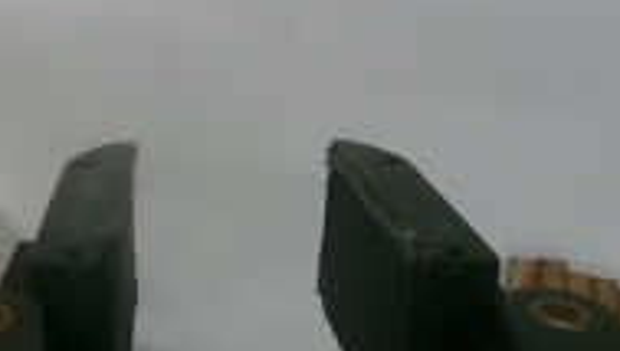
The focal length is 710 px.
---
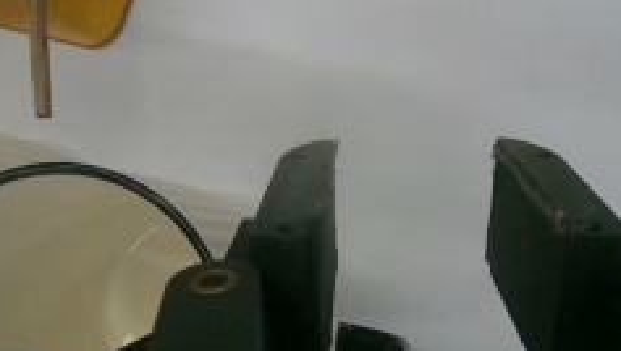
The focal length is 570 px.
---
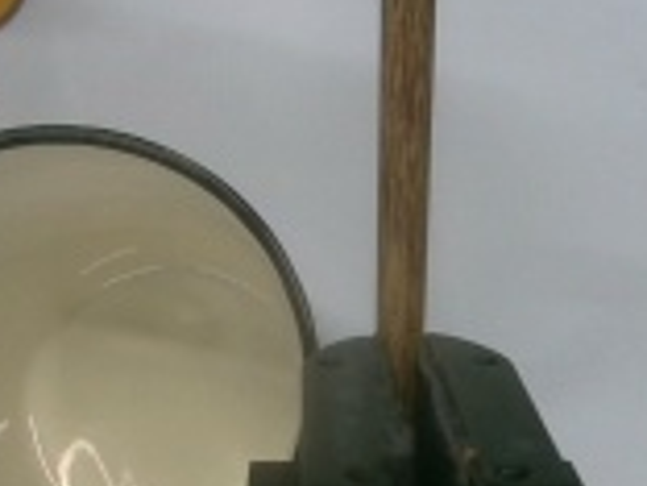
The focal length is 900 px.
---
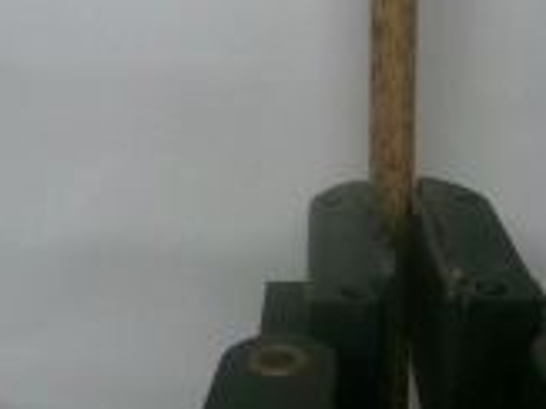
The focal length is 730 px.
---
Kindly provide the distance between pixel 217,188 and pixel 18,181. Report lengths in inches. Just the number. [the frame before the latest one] 1.6
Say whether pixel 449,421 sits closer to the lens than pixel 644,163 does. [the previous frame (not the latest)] Yes
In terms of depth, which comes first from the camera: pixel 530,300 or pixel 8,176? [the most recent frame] pixel 530,300
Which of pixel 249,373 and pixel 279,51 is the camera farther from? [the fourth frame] pixel 279,51
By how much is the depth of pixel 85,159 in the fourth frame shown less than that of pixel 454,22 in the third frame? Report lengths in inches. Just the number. 4.9
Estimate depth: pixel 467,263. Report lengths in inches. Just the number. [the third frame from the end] 8.1
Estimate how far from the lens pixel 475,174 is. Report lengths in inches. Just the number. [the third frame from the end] 8.2
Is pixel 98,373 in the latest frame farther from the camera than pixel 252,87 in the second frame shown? No
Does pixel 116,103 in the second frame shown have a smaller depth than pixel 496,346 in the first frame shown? No
